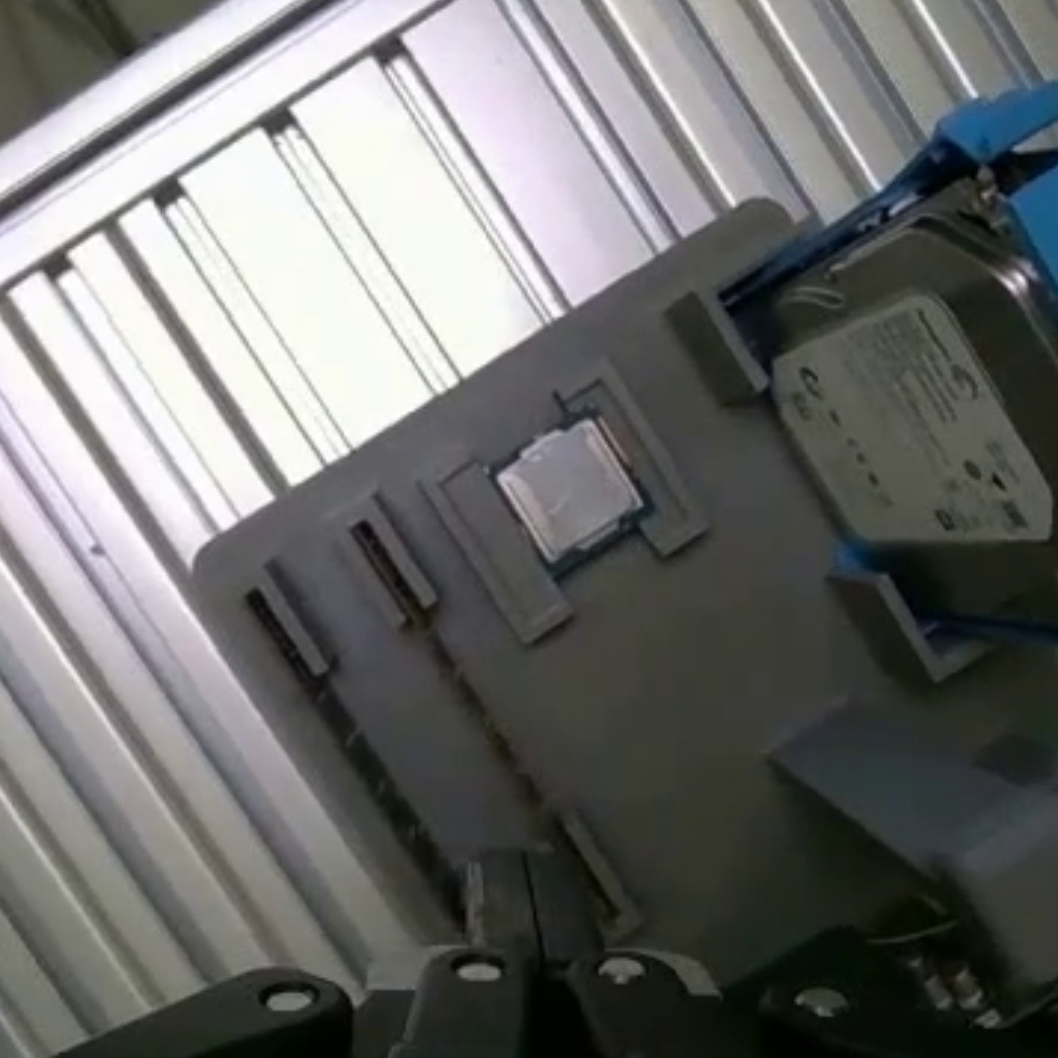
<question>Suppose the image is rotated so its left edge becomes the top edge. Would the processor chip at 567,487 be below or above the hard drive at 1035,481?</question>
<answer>above</answer>
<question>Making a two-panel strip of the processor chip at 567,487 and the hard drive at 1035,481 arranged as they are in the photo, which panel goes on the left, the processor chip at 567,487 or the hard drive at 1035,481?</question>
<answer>the processor chip</answer>
